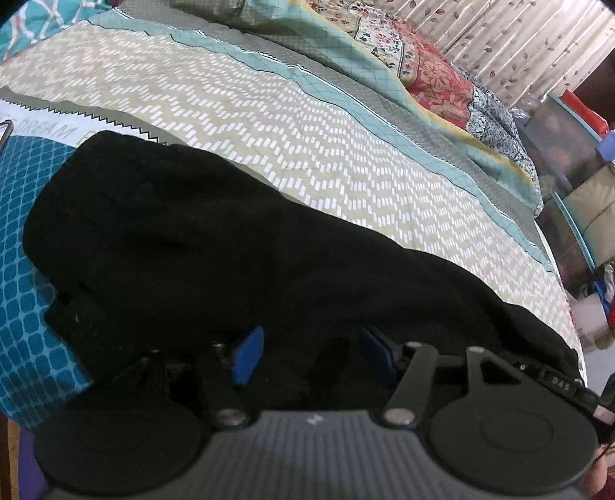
**What's the distance from my viewpoint to the point at (204, 91)?**
around 0.261 meters

**From this vantage point, how far off is the point at (130, 84)?**
around 0.212 meters

**Measure how far the point at (144, 430) and the point at (130, 84) are from each other.**
around 0.320 meters

**Which one's further back, the point at (427, 109) or the point at (490, 392)?**
the point at (427, 109)

